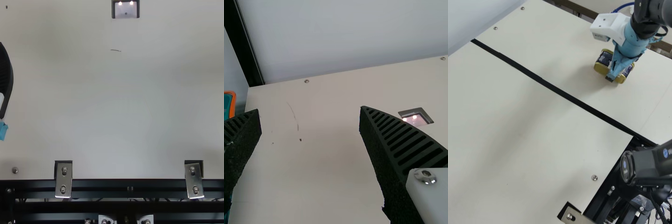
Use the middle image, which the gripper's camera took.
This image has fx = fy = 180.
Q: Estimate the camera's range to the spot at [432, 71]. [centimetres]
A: about 51.7 centimetres
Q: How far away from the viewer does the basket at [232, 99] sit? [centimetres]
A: about 36.2 centimetres
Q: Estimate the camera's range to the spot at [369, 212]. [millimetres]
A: about 285 millimetres
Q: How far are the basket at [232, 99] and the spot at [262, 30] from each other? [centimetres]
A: about 19.4 centimetres
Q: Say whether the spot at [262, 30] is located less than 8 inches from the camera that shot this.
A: no
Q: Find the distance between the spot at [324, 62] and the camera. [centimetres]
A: about 53.3 centimetres
